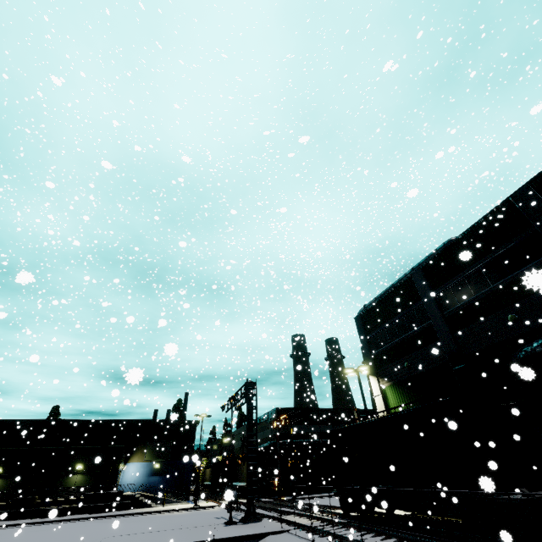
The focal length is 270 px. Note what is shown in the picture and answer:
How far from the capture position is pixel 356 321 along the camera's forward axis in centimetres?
2744

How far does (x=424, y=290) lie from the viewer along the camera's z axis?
66.7ft

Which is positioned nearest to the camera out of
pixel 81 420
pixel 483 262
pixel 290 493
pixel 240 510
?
pixel 483 262

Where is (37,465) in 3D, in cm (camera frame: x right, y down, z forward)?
(-2760, 2299, 3206)

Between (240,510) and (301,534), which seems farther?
(240,510)

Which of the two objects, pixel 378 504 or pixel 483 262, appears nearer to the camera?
pixel 378 504

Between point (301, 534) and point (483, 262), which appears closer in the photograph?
point (301, 534)

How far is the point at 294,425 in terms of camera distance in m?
42.3

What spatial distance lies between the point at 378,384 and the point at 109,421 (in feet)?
138

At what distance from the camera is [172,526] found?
67.5ft

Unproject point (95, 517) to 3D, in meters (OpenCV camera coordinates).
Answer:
(-17.52, 24.53, 27.02)

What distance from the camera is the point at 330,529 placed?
48.8 feet

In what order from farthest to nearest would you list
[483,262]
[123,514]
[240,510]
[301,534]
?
1. [123,514]
2. [240,510]
3. [483,262]
4. [301,534]

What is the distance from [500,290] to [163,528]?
1111 inches

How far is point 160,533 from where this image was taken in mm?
16500

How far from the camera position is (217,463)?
52.9m

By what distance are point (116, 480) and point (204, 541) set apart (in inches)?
1102

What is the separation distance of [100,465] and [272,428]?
23625 mm

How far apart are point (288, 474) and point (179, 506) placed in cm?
1483

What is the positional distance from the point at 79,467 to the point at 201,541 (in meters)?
29.6

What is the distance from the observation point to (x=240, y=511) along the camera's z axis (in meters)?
24.7

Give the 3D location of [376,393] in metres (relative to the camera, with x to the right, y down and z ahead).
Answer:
(9.02, 10.47, 23.19)

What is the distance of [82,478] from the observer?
3297 cm
